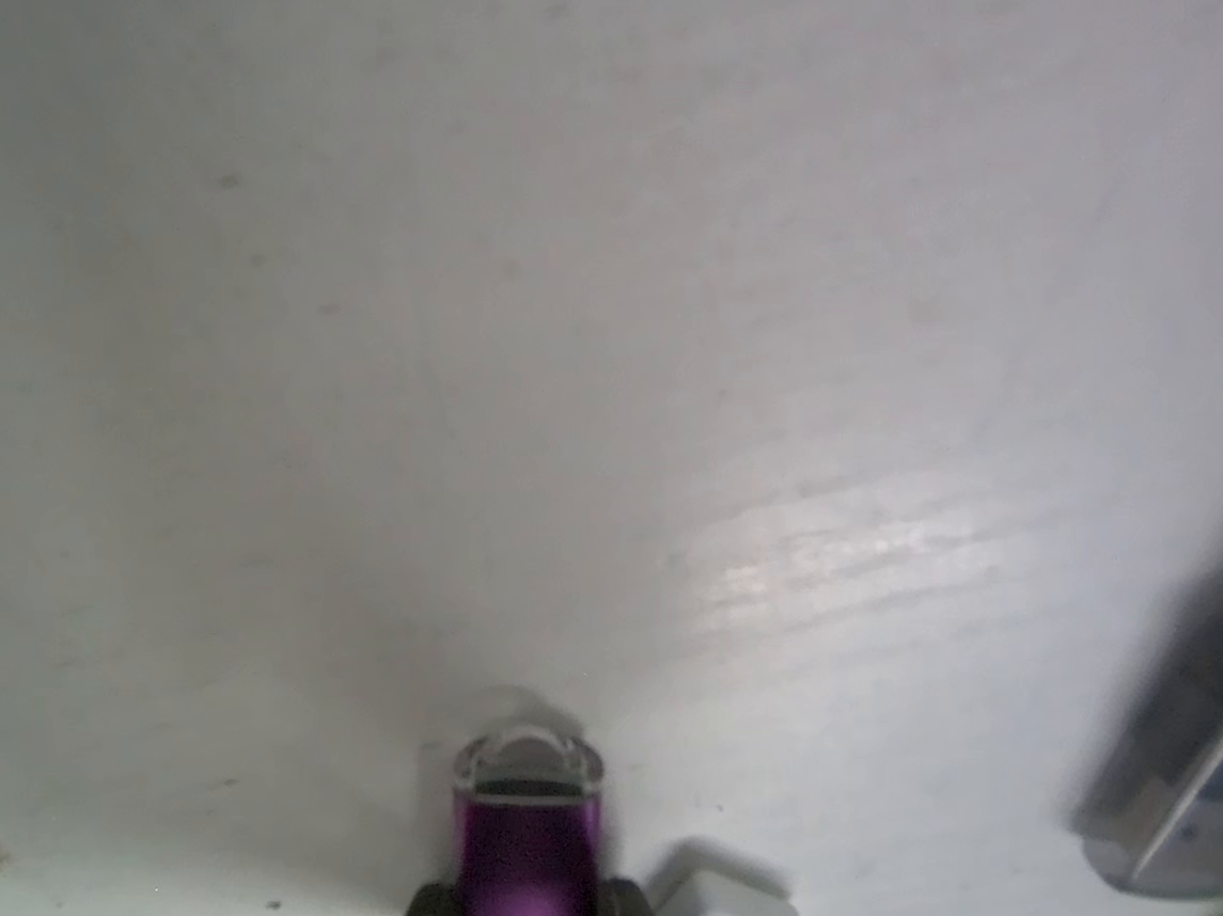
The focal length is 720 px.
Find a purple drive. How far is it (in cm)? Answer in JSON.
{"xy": [529, 772], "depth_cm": 8.5}
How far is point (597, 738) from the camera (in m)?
0.087
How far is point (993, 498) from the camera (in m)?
0.073
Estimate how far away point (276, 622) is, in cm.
7.9
